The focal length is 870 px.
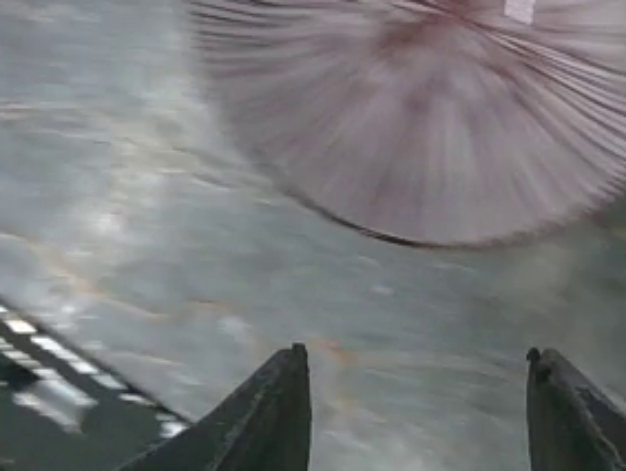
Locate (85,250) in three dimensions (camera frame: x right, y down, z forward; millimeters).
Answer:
(-63, 5, 252)

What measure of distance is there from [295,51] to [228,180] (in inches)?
1.68

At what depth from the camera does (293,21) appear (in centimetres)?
22.3

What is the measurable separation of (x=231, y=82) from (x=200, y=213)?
0.150 ft

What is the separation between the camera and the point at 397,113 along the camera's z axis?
8.78 inches

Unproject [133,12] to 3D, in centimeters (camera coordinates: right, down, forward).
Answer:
(-4.7, -6.0, 24.4)

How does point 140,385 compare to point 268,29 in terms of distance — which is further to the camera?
point 140,385

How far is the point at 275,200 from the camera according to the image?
9.59 inches

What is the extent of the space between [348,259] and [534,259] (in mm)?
52

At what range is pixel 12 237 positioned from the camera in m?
0.255

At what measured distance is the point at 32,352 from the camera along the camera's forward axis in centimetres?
25.6

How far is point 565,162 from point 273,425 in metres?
0.124

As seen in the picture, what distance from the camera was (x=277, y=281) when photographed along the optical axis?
0.806 ft

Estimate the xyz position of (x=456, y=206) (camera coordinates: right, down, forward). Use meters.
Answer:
(0.035, -0.007, 0.205)

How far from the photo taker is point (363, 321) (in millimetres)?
243

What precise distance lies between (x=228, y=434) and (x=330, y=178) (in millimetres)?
113

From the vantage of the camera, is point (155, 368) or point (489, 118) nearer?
point (489, 118)

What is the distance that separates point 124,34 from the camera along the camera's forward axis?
245 millimetres

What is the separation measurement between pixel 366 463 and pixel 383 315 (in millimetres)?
44

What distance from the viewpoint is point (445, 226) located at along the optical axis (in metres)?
0.198
